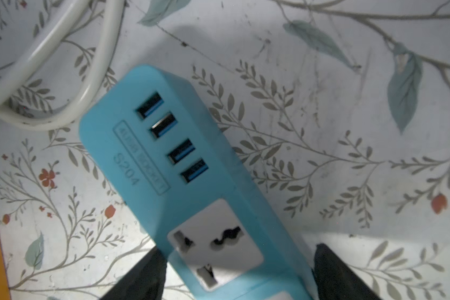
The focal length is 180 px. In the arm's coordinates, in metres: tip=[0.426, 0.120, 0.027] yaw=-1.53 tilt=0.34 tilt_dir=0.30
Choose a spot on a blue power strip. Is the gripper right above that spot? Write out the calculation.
Blue power strip: at (188, 161)
Spot straight below the gripper: (243, 254)
Error right in the image ≈ -0.022 m
Error up in the image ≈ 0.049 m
Image right, in the arm's axes = (cos(yaw), sin(yaw)) = (cos(-1.53), sin(-1.53)) = (0.041, -0.999)
Image up, in the arm's axes = (-sin(yaw), cos(yaw)) = (0.999, 0.041)
Move = error right * image right + error up * image up = -0.022 * (0.041, -0.999) + 0.049 * (0.999, 0.041) = (0.048, 0.024) m
Goal = tip + move = (0.426, 0.120) + (0.048, 0.024) = (0.474, 0.144) m
Distance to move = sqrt(0.048^2 + 0.024^2) = 0.054 m
Lined up (within 0.02 m)? 0.054 >= 0.02, so no
